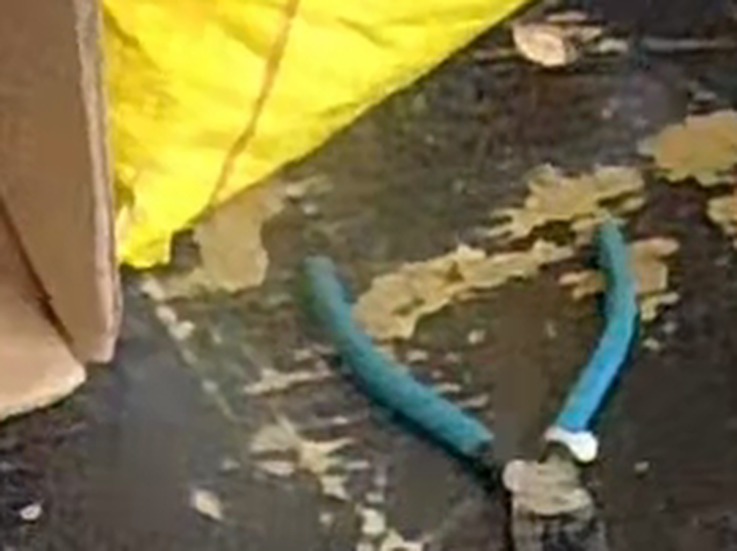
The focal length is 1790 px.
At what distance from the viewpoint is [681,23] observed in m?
0.60

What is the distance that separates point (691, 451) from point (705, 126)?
0.13m

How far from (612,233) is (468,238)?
42mm

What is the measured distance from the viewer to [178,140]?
0.51 metres

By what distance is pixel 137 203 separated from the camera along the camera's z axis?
0.51 meters

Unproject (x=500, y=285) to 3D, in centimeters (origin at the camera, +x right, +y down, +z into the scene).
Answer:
(3.8, 0.3, 51.9)

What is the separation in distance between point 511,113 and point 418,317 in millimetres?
95

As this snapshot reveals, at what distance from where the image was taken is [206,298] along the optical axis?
0.51 metres

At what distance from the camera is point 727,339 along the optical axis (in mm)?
505

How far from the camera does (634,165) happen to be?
1.824 feet

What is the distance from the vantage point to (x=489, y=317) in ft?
1.67

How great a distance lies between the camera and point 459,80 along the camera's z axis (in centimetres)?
58.0

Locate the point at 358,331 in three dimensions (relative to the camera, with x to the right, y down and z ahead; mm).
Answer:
(-3, 16, 501)

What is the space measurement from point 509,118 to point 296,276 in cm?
9.7

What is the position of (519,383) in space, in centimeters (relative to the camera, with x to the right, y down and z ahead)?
(4.1, 2.9, 49.1)

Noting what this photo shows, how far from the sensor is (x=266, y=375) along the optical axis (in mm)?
492
